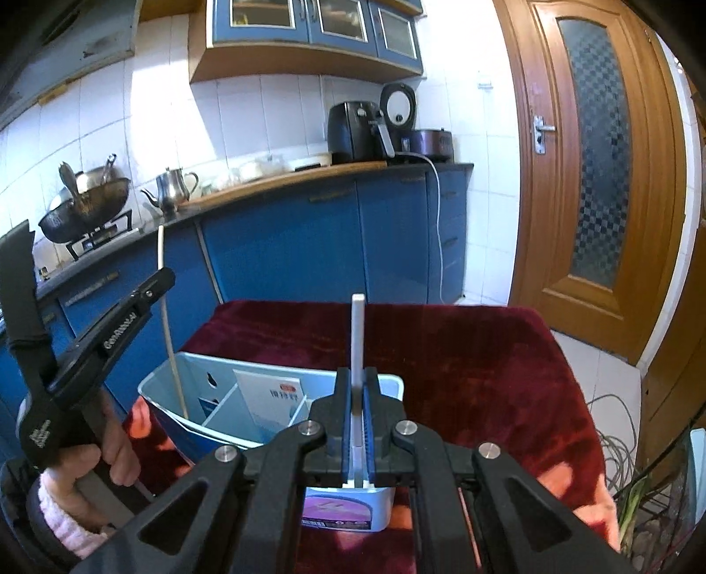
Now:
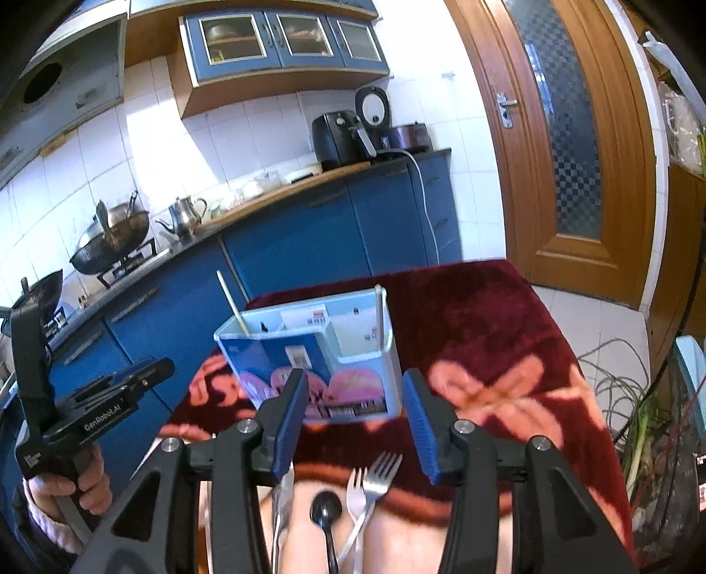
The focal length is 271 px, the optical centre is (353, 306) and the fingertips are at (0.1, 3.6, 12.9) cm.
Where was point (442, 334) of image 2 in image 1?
[455, 414]
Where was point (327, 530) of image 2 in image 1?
out of view
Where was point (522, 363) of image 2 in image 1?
[550, 473]
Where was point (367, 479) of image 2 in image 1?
out of view
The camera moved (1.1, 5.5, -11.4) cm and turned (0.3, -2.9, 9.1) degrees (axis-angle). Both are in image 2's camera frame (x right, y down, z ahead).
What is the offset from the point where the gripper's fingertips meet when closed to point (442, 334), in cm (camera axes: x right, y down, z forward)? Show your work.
Same point in image 1: (455, 414)
Lens distortion: too large to triangulate
Depth ≈ 34.8 cm
Right of the camera ≈ 11.9 cm
Down from the camera ≈ 3.7 cm
Offset = (right, down, depth) − fingertips = (11.9, 3.7, 34.8) − (0.1, 3.6, 12.9) = (11.8, 0.1, 21.9) cm
Between the fingers? no
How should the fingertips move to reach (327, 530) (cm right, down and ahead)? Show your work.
Same point in image 1: out of view, so can't triangulate
Depth ≈ 16.6 cm
Right of the camera ≈ -2.2 cm
Down from the camera ≈ 18.5 cm
Offset = (right, down, depth) − fingertips = (-2.2, 18.5, 16.6) − (0.1, 3.6, 12.9) = (-2.3, 14.9, 3.7) cm
Between the fingers? no
